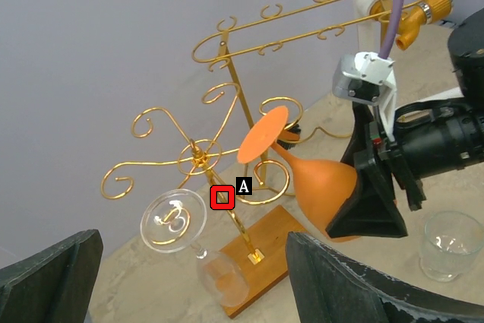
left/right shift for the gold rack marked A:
right 3 centimeters
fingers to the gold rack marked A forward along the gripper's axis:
23 centimeters
